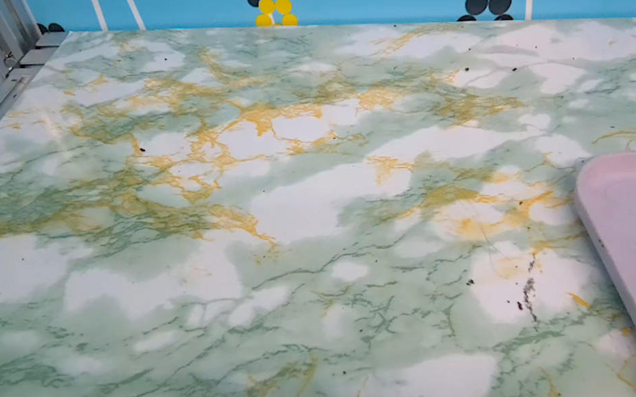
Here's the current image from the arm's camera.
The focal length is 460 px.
(1) Find the difference in distance from the camera, pixel (151, 3) versus pixel (453, 171).
1. 9.9 centimeters 2. 6.3 centimeters 3. 15.6 centimeters 4. 24.5 centimeters
Solution: 3.
(2) Find the difference in distance from the camera, pixel (403, 113) versus pixel (269, 224).
1. 3.9 centimeters 2. 6.1 centimeters
Solution: 2.
(3) How far away does pixel (433, 149) sit from the point where this was shot?
1. 13.2 centimeters 2. 59.7 centimeters 3. 127.0 centimeters 4. 28.1 centimeters
Solution: 4.
